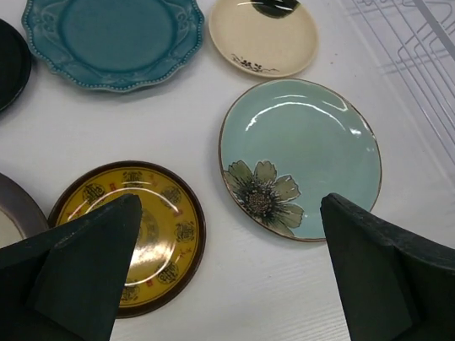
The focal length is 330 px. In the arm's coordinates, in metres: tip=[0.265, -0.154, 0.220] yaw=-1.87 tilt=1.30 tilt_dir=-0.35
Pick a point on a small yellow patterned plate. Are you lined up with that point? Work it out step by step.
Small yellow patterned plate: at (170, 241)
Spot straight below the gripper: (202, 255)
Offset right in the picture: about -0.031 m
Offset up in the picture: about 0.013 m
Picture right, in the arm's axes = (cos(yaw), sin(yaw)) = (cos(-1.87), sin(-1.87)) = (-0.295, -0.956)
Picture up, in the arm's axes = (-sin(yaw), cos(yaw)) = (0.956, -0.295)
Move = offset right * picture right + offset up * picture up = -0.031 * (-0.295, -0.956) + 0.013 * (0.956, -0.295) = (0.022, 0.026) m
Target = tip + move = (0.265, -0.154) + (0.022, 0.026) = (0.287, -0.128) m
Length of the move = sqrt(0.022^2 + 0.026^2) = 0.034 m
Lined up (within 0.02 m)? 0.034 >= 0.02, so no
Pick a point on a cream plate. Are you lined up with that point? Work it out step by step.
Cream plate: at (262, 30)
Spot straight below the gripper: (202, 255)
Offset right in the picture: about 0.070 m
Offset up in the picture: about 0.302 m
Picture right, in the arm's axes = (cos(yaw), sin(yaw)) = (cos(-1.87), sin(-1.87)) = (-0.295, -0.956)
Picture up, in the arm's axes = (-sin(yaw), cos(yaw)) = (0.956, -0.295)
Move = offset right * picture right + offset up * picture up = 0.070 * (-0.295, -0.956) + 0.302 * (0.956, -0.295) = (0.268, -0.156) m
Target = tip + move = (0.265, -0.154) + (0.268, -0.156) = (0.533, -0.310) m
Length of the move = sqrt(0.268^2 + (-0.156)^2) = 0.310 m
Lined up (within 0.02 m)? 0.310 >= 0.02, so no
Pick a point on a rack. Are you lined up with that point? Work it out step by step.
Rack: at (428, 9)
Spot straight below the gripper: (202, 255)
Offset right in the picture: about 0.243 m
Offset up in the picture: about 0.268 m
Picture right, in the arm's axes = (cos(yaw), sin(yaw)) = (cos(-1.87), sin(-1.87)) = (-0.295, -0.956)
Picture up, in the arm's axes = (-sin(yaw), cos(yaw)) = (0.956, -0.295)
Move = offset right * picture right + offset up * picture up = 0.243 * (-0.295, -0.956) + 0.268 * (0.956, -0.295) = (0.185, -0.311) m
Target = tip + move = (0.265, -0.154) + (0.185, -0.311) = (0.450, -0.465) m
Length of the move = sqrt(0.185^2 + (-0.311)^2) = 0.362 m
Lined up (within 0.02 m)? 0.362 >= 0.02, so no
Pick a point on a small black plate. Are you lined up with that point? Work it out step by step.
Small black plate: at (0, 51)
Spot straight below the gripper: (202, 255)
Offset right in the picture: about -0.230 m
Offset up in the picture: about 0.209 m
Picture right, in the arm's axes = (cos(yaw), sin(yaw)) = (cos(-1.87), sin(-1.87)) = (-0.295, -0.956)
Picture up, in the arm's axes = (-sin(yaw), cos(yaw)) = (0.956, -0.295)
Move = offset right * picture right + offset up * picture up = -0.230 * (-0.295, -0.956) + 0.209 * (0.956, -0.295) = (0.268, 0.158) m
Target = tip + move = (0.265, -0.154) + (0.268, 0.158) = (0.533, 0.004) m
Length of the move = sqrt(0.268^2 + 0.158^2) = 0.311 m
Lined up (within 0.02 m)? 0.311 >= 0.02, so no
